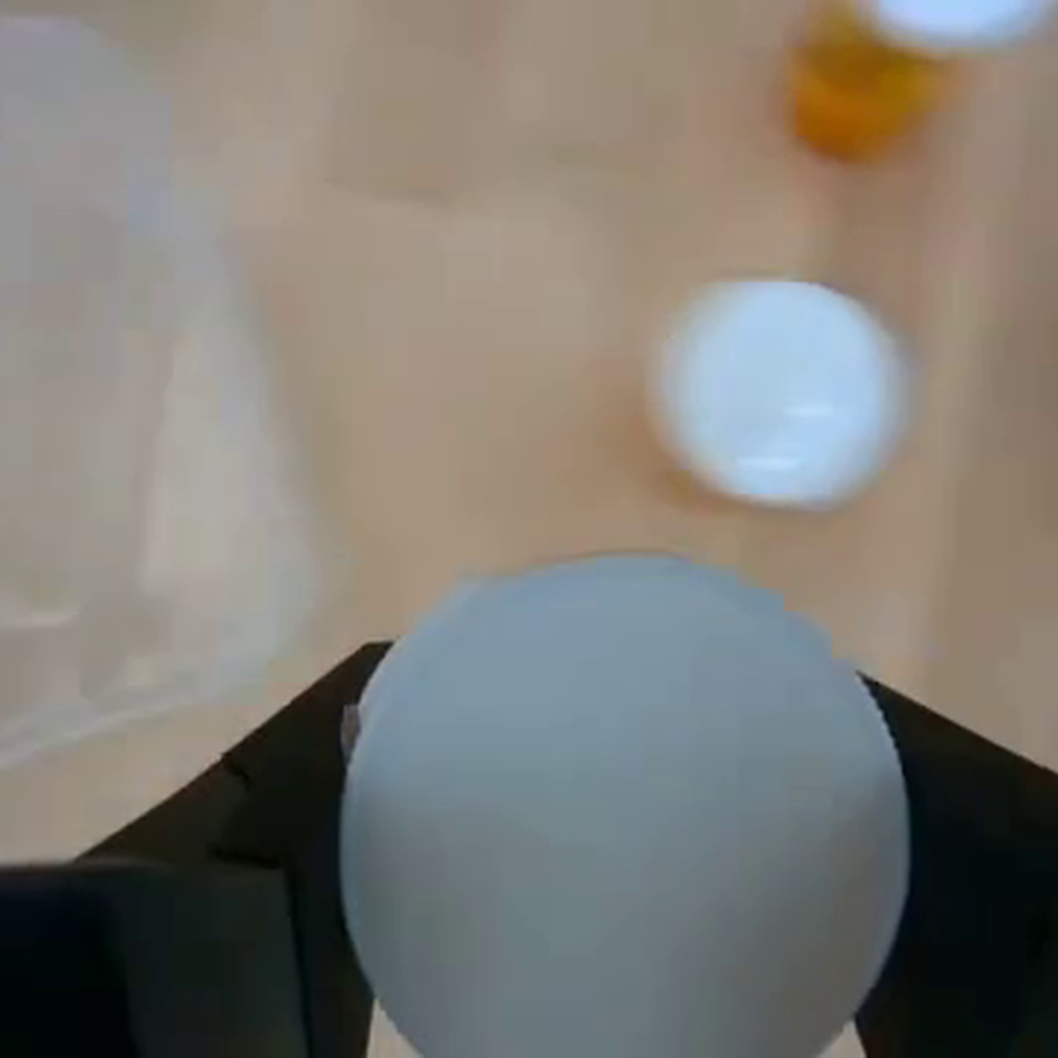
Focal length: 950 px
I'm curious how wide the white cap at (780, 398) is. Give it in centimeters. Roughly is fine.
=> I'd estimate 5 centimeters.
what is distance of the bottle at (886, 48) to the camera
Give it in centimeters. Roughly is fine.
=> It's roughly 21 centimeters from the lens.
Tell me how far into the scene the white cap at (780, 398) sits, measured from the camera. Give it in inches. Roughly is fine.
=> Around 7 inches.
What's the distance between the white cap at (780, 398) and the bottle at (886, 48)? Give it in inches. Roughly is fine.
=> 3 inches or so.
